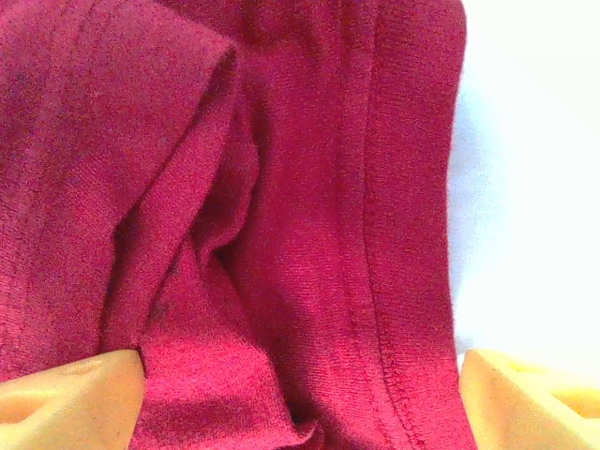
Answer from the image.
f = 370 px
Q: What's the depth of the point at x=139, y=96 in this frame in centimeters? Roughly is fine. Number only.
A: 8
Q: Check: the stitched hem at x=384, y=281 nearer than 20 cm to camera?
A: Yes
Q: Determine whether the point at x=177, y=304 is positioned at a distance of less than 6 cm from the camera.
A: No
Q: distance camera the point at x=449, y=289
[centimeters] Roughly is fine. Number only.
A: 9
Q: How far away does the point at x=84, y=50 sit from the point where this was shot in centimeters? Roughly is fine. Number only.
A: 7
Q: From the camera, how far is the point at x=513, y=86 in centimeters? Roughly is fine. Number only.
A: 9
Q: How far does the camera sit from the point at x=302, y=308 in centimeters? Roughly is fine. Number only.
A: 9
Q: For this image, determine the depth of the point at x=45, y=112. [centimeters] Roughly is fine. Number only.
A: 8
